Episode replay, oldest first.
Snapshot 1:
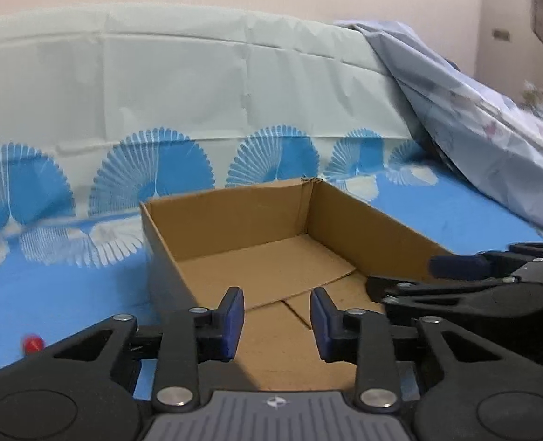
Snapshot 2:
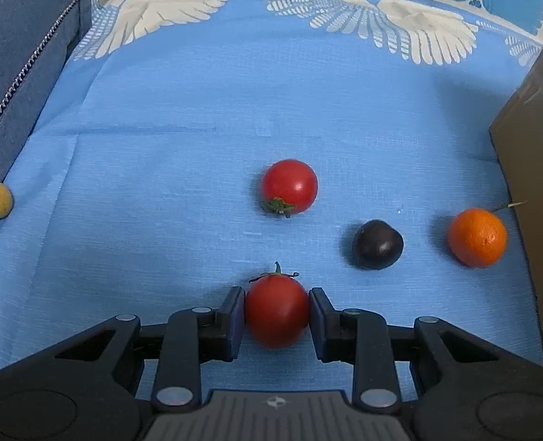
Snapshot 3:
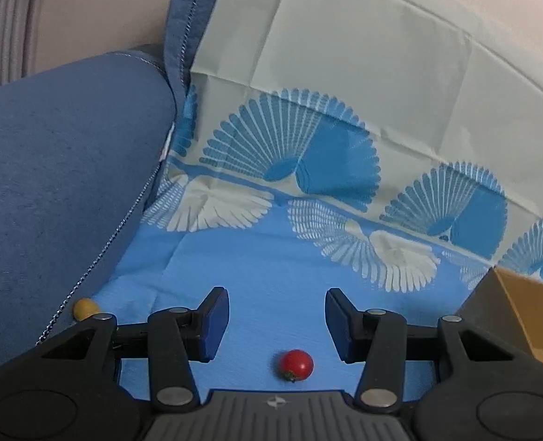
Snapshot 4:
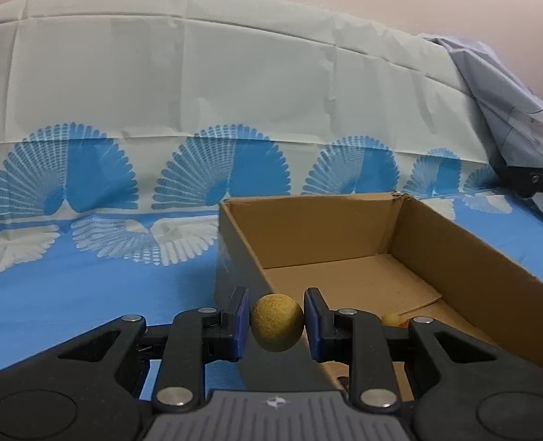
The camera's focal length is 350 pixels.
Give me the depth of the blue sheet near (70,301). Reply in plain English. I'd say 38.3 cm.
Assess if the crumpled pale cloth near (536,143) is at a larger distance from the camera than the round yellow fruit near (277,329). yes
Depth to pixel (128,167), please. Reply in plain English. It's about 55.7 cm away.
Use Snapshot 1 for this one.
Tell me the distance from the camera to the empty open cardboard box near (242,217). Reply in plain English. It's 52.8 cm away.
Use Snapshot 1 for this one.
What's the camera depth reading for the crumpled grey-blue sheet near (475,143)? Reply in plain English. The crumpled grey-blue sheet near (475,143) sits about 93.1 cm away.
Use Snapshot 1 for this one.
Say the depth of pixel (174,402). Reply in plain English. 5.9 cm, roughly.
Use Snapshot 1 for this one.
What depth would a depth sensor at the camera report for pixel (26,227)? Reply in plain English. About 53.2 cm.
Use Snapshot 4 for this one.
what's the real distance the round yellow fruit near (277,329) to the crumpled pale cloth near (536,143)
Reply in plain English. ~108.0 cm
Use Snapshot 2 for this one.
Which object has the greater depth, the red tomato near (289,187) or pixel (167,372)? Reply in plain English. It's the red tomato near (289,187).
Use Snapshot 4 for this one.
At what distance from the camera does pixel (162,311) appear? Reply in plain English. About 40.6 cm from the camera.
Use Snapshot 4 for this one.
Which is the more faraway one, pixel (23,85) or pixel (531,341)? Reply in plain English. Farther: pixel (23,85)
